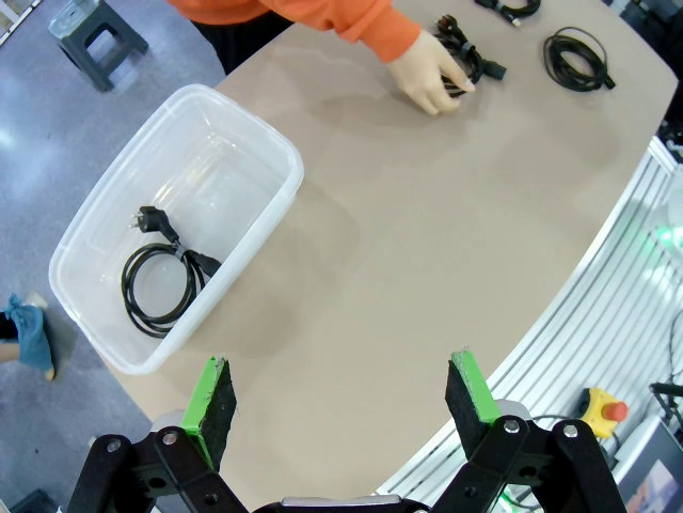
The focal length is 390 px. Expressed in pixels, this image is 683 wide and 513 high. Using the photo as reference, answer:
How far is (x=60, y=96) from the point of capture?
5.248 ft

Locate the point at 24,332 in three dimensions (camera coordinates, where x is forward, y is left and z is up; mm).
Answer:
(1248, 1362, -297)

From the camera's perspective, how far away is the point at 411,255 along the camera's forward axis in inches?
20.31

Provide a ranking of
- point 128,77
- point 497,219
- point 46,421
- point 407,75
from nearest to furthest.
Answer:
point 407,75 → point 497,219 → point 46,421 → point 128,77

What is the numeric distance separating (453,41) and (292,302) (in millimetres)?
487

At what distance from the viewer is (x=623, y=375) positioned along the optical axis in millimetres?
627

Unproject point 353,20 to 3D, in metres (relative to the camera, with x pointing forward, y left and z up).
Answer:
(0.426, -0.017, 0.309)

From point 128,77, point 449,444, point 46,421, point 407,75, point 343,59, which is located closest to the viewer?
point 407,75

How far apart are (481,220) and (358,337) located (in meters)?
0.237

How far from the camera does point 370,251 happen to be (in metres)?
0.518

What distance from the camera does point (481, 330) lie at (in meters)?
0.501

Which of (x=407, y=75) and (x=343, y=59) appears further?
(x=343, y=59)

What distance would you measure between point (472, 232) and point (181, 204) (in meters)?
0.414

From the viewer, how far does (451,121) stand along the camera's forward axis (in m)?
0.541

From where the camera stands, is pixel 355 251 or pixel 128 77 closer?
pixel 355 251

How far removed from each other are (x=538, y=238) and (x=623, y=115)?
1.098ft

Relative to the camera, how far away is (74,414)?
1373mm

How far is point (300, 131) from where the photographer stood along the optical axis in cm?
54.4

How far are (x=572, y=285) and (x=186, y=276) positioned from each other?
0.676 metres

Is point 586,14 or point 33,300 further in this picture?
point 33,300

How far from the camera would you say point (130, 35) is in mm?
1454

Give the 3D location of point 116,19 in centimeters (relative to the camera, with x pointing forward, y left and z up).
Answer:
(130.7, 102.5, 111.9)

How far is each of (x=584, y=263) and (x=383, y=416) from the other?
19.56 inches
